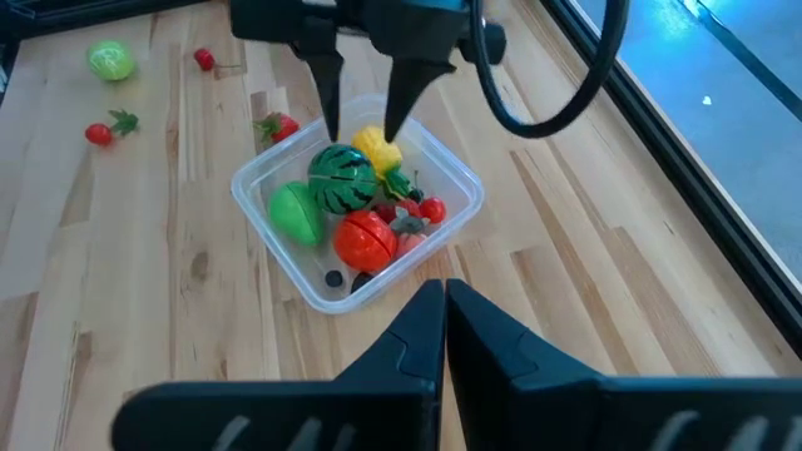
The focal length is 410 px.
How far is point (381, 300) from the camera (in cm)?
36.9
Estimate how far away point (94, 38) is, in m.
0.56
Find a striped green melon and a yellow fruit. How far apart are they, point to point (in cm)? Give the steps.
Striped green melon: pixel (343, 183), depth ≈ 36.2 cm
Yellow fruit: pixel (382, 152), depth ≈ 39.0 cm
Offset across the image ≈ 4.6 cm
Depth offset = 39.0 − 36.2 = 2.8 cm
Total distance = √(offset across the image² + depth offset²) = √(4.6² + 2.8²) = 5.4 cm
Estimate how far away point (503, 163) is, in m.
0.43
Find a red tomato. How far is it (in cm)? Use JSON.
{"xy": [432, 207], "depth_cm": 38.8}
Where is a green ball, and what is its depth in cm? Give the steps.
Pixel: (113, 64)
Edges: (104, 40), (117, 79)
Size in the image = √((117 − 104)² + (79 − 40)²) = 41 px
True size ≈ 4.8 cm
Distance = focal length × true size ÷ size in the image = 410 × 4.8 ÷ 41 = 48.0 cm
